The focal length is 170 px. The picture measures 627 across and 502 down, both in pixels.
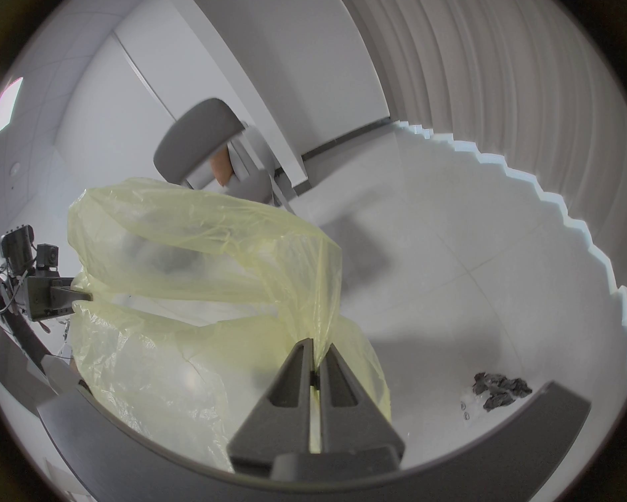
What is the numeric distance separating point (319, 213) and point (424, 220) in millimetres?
586

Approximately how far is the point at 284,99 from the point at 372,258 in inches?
66.43

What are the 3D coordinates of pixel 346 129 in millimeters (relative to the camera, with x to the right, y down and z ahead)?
(347, -1273, 1575)

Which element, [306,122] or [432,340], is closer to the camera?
[432,340]

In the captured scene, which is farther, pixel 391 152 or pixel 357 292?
pixel 391 152

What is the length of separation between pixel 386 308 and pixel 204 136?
0.900 metres

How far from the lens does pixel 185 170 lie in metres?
0.559

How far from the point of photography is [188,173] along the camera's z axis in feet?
1.875

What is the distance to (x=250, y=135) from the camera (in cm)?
129.9

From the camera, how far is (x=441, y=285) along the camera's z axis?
48.0 cm

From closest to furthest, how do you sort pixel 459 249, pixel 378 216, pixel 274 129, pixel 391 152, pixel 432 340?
pixel 432 340
pixel 459 249
pixel 378 216
pixel 274 129
pixel 391 152

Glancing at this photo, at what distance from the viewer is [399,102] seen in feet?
3.989

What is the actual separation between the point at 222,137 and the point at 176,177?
0.258 metres

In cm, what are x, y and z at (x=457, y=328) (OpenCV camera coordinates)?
(41.9, 22.3, 38.2)

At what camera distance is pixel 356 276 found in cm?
65.5

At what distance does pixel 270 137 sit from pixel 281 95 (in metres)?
0.792

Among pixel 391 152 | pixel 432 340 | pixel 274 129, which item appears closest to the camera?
pixel 432 340

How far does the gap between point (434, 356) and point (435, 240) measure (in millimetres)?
418

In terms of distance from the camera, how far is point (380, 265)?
63.8 centimetres

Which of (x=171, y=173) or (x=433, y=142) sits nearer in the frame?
(x=171, y=173)

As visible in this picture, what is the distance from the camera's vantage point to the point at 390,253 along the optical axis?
0.649m

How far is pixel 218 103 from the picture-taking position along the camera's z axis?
0.457 metres

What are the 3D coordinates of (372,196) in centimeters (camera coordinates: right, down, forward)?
(33.4, -30.7, 91.9)
